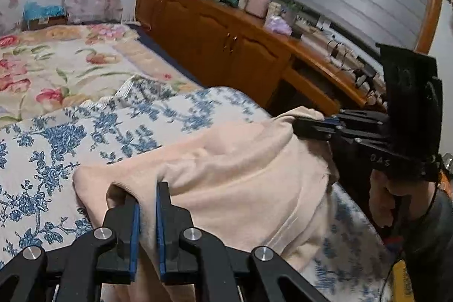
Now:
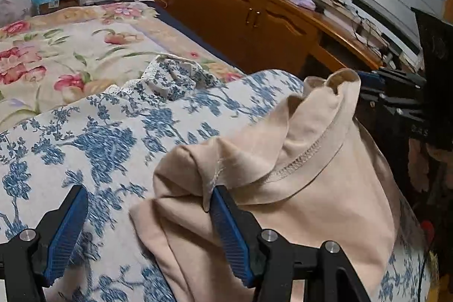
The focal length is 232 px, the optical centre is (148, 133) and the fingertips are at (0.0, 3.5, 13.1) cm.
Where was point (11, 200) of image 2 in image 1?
out of view
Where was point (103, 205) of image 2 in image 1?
[55, 175]
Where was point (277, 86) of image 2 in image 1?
[218, 100]
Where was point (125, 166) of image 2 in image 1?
[75, 150]
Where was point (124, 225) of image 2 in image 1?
[68, 189]
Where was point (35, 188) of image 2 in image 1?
[10, 161]
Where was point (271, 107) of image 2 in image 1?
[206, 117]
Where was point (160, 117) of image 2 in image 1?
[107, 119]
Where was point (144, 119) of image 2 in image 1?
[94, 120]
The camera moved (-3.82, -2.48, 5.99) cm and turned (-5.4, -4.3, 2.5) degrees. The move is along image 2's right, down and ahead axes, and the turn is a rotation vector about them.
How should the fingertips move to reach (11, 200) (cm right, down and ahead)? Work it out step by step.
Match in image 1: out of view, so can't triangulate
Estimated depth ≈ 13.7 cm
Right of the camera ≈ -9.6 cm
Down from the camera ≈ 4.7 cm
From the fingertips = (right, down, depth) − fingertips = (-9.6, 4.7, 13.7) − (0.0, 3.5, 13.1) = (-9.6, 1.2, 0.6) cm
Between the fingers? no
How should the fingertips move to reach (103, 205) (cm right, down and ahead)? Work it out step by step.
Match in image 1: (55, 175)
Lens distortion: small
With the camera's turn undone = (55, 175) rotated by (5.4, 4.3, -2.5) degrees = (77, 155)
Disparity in y = 155 − 205 = -50 px
Pixels from centre = 155 − 133 = 22 px
Depth = (focal length × move down − pixels from centre × move ahead) ÷ disparity = (232 × (-2.48) − 22 × 5.99) ÷ (-50) = (-575.36 − 131.78) ÷ (-50) = -707.14 ÷ (-50) = 14.1 cm
Right of the camera ≈ -2.9 cm
Down from the camera ≈ 4.6 cm
From the fingertips = (right, down, depth) − fingertips = (-2.9, 4.6, 14.1) − (0.0, 3.5, 13.1) = (-2.9, 1.1, 1.0) cm
Between the fingers? maybe
